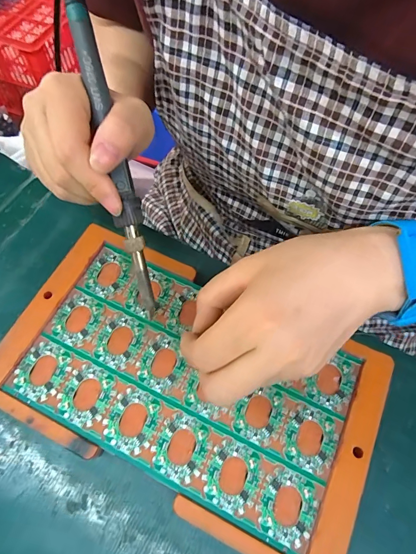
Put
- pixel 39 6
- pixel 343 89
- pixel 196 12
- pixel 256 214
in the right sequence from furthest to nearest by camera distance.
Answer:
pixel 39 6 > pixel 256 214 > pixel 196 12 > pixel 343 89

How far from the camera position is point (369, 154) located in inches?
6.94

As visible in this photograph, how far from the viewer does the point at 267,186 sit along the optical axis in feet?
0.750

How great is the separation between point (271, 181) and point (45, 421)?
208mm

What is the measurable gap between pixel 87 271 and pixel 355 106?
199 mm

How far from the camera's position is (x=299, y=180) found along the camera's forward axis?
217mm

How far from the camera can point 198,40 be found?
0.194 metres

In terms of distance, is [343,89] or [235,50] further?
[235,50]

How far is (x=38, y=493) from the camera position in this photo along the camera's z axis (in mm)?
198

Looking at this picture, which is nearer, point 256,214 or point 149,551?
point 149,551

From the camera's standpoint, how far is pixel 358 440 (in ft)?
0.670

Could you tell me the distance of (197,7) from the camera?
0.597ft

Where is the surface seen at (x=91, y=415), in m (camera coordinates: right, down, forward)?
(-0.073, 0.087, 0.208)

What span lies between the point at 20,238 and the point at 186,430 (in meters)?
0.200

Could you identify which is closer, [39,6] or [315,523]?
[315,523]

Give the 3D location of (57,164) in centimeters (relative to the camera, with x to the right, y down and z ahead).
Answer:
(-8.4, -6.2, 18.7)

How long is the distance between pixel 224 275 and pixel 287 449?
0.371 feet

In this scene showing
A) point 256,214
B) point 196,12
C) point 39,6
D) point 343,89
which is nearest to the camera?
point 343,89

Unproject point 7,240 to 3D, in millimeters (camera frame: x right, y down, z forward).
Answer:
(-163, -30, 271)

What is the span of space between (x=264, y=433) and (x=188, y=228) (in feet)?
0.754

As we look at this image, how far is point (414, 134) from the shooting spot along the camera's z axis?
6.09 inches

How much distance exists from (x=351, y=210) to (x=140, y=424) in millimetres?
184

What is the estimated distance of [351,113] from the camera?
0.539ft
